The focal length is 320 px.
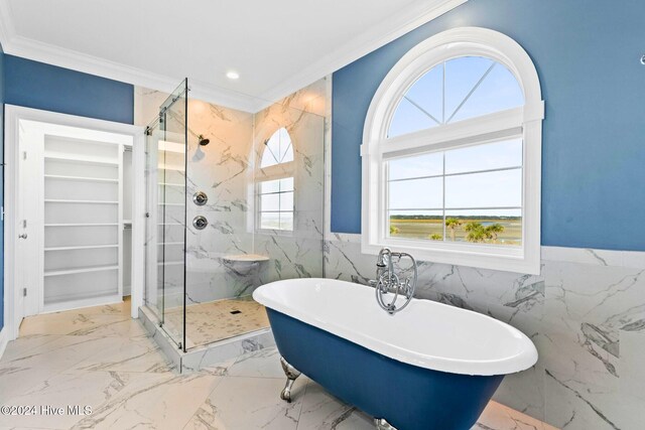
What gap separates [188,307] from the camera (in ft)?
8.89

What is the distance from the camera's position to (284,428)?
166cm

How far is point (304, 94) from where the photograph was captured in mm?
3305

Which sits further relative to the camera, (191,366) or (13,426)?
(191,366)

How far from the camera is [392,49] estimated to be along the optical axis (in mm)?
2473

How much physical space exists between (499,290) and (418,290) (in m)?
0.54

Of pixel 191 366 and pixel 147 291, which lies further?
pixel 147 291

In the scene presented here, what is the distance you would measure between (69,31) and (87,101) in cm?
63

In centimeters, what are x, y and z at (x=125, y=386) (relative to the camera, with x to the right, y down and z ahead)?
(-127, 110, 205)

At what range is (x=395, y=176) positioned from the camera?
8.64 ft

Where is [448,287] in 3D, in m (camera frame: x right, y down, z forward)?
(0.83, 0.48, 2.10)

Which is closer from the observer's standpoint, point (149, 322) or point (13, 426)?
point (13, 426)

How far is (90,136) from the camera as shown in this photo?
149 inches

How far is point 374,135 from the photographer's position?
264 cm

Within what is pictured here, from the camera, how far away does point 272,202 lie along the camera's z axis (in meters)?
3.17

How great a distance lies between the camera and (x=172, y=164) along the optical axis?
2820 mm

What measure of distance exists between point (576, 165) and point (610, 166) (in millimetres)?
127

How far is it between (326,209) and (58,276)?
10.7ft

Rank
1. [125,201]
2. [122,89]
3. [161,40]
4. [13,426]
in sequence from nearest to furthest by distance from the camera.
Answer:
[13,426]
[161,40]
[122,89]
[125,201]

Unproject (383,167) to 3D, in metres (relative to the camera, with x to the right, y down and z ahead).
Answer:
(0.51, -0.40, 2.68)

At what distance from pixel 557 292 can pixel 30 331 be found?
4174 millimetres

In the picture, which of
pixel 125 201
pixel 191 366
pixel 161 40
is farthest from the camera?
pixel 125 201

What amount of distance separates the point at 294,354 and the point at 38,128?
12.1 feet
